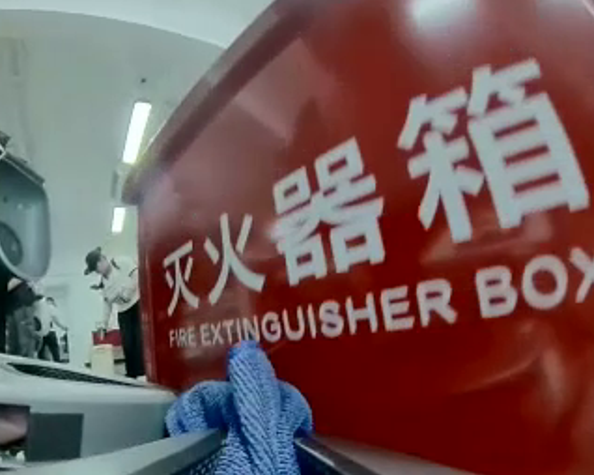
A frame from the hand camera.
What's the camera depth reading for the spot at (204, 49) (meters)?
1.65

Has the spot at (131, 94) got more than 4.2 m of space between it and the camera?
no

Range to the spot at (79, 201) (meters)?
4.32

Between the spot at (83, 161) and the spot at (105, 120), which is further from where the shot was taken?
spot at (83, 161)

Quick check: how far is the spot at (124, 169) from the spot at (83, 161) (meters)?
0.74

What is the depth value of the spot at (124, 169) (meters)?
3.55

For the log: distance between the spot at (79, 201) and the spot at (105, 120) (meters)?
2.16

